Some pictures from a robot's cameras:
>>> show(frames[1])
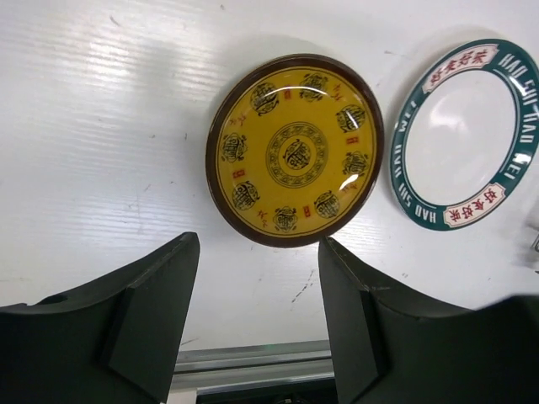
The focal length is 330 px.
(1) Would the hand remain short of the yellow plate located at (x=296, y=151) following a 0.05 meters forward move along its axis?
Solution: Yep
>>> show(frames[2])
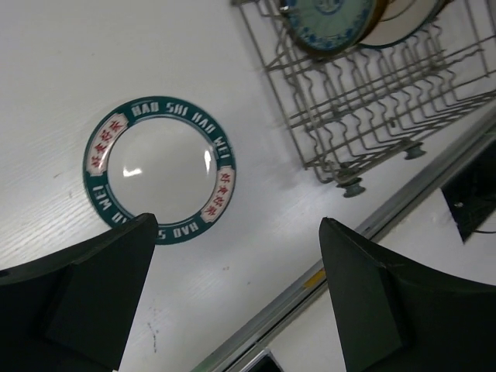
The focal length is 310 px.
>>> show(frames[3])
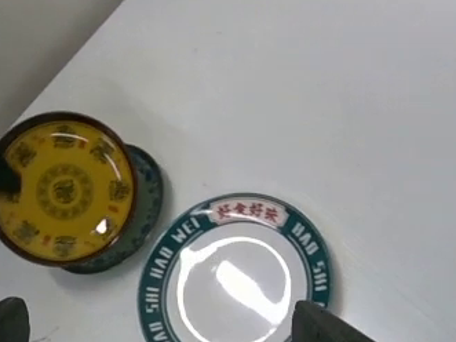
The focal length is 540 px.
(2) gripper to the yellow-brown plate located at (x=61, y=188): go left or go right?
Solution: left
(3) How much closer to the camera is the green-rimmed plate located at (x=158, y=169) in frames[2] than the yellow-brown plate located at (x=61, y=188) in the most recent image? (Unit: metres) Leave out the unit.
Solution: 0.158
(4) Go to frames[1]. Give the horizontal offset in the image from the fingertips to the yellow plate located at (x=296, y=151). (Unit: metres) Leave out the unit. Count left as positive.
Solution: -0.026
